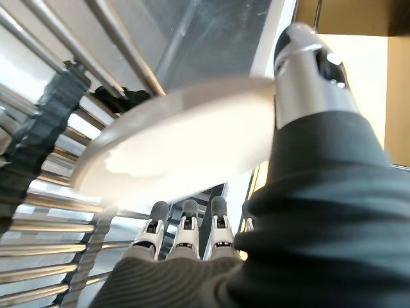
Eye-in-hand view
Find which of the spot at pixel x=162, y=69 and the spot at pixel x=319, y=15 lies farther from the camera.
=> The spot at pixel x=319, y=15.
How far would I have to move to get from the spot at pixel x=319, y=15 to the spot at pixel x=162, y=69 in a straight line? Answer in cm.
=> Around 48.0 cm.
